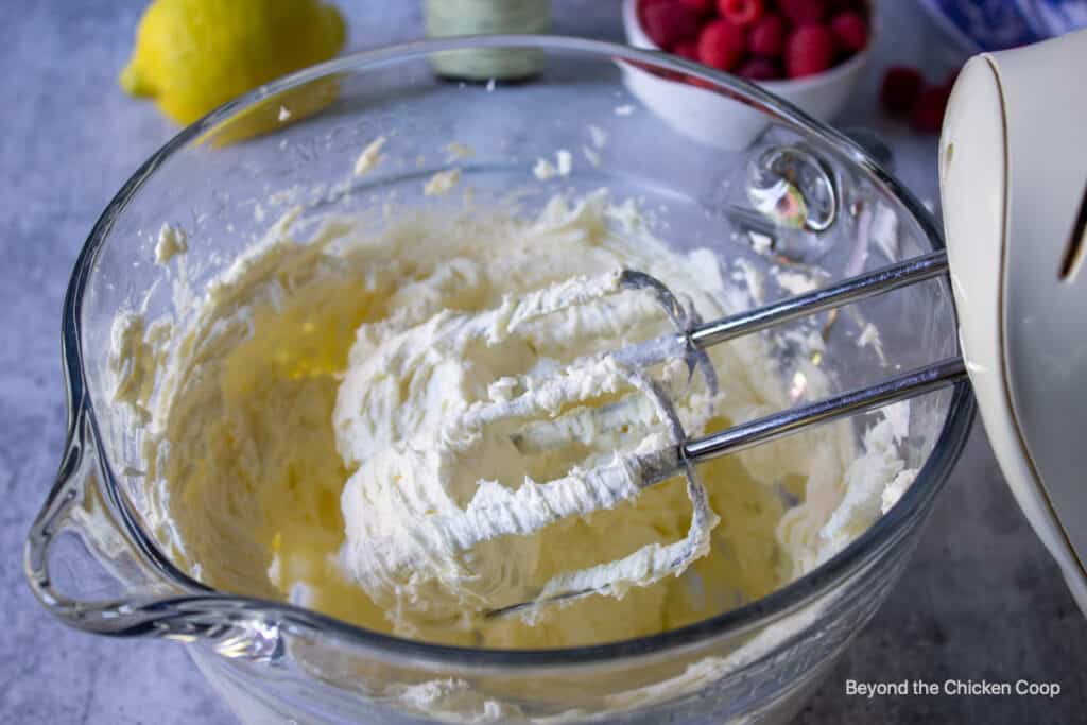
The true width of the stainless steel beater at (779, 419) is five centimetres.
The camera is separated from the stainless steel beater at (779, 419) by thirty-four centimetres.
